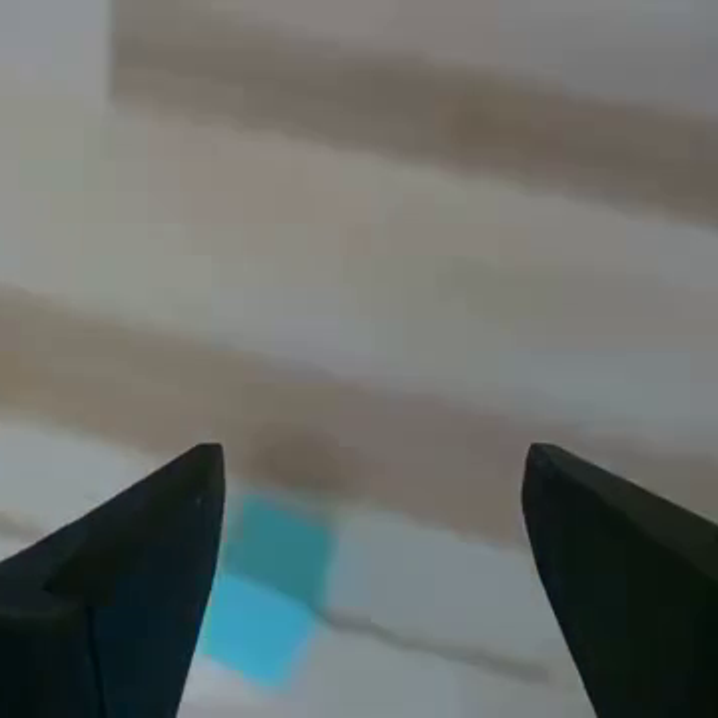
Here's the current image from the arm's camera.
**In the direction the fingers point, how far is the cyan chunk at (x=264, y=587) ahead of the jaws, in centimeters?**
3.7

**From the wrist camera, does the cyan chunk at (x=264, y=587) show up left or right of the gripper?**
left

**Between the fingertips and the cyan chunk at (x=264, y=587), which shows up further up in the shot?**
the fingertips

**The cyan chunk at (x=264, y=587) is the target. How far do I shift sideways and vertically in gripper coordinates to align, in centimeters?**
left 2.4, down 5.4

